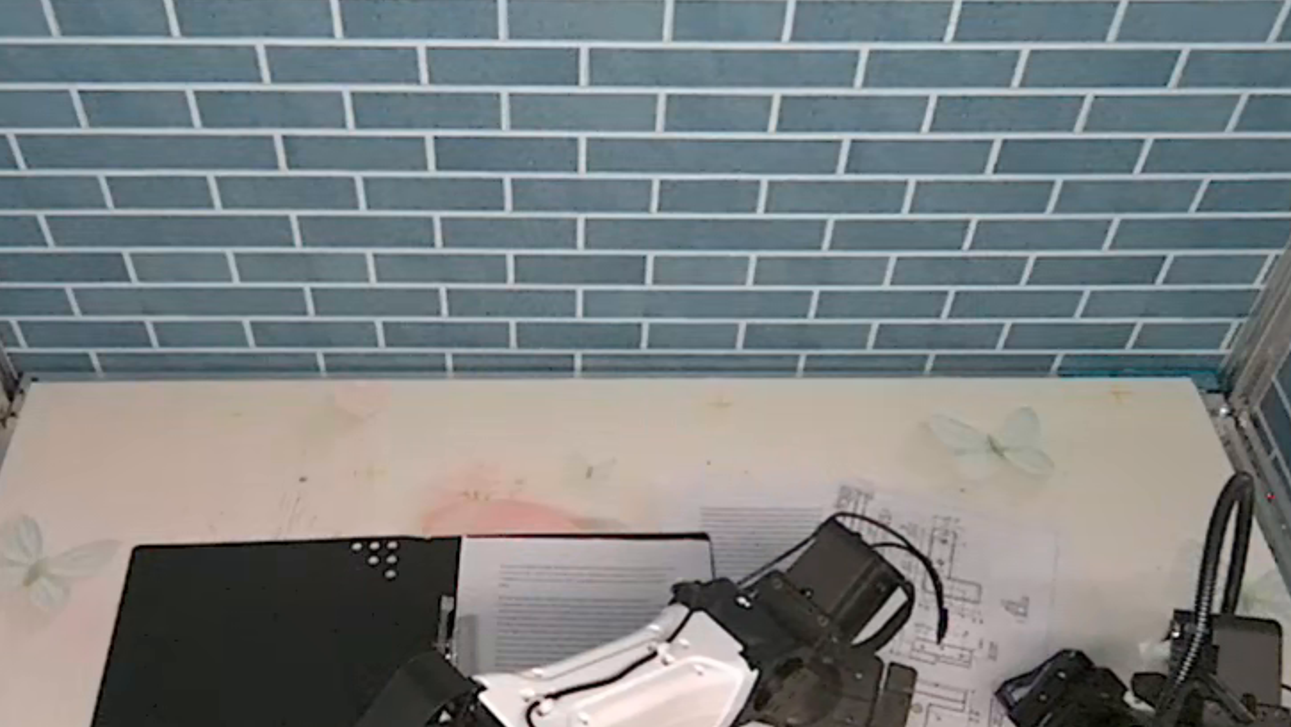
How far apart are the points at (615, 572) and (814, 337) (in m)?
0.328
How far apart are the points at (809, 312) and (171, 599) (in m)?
0.629
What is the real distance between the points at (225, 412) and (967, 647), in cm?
69.6
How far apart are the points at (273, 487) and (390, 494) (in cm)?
10.6
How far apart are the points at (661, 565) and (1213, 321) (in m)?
0.592
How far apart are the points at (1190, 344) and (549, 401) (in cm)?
62.1
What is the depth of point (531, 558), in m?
1.107
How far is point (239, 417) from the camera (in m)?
1.226
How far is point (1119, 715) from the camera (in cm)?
86.9
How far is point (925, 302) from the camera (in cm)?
121.5
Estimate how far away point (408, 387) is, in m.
1.249
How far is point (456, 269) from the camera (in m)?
1.183
